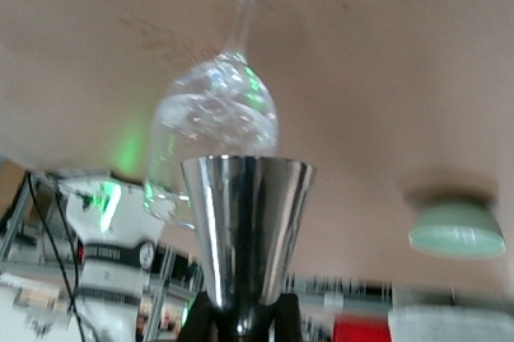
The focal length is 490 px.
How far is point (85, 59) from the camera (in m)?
0.521
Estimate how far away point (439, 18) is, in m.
0.383
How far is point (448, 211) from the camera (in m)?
0.700
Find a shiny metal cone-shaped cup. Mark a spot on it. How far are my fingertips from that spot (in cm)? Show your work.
Where the fingertips would meet: at (245, 340), depth ≈ 16.4 cm
Shiny metal cone-shaped cup: at (248, 200), depth ≈ 13.8 cm
Forward = object depth - fingertip depth = 13.8 - 16.4 = -2.6 cm
Right of the fingertips ≈ 0.3 cm
Down from the fingertips ≈ -4.9 cm
Straight-line distance = sqrt(forward^2 + right^2 + down^2) = sqrt((-2.6)^2 + 0.3^2 + (-4.9)^2) = 5.6 cm
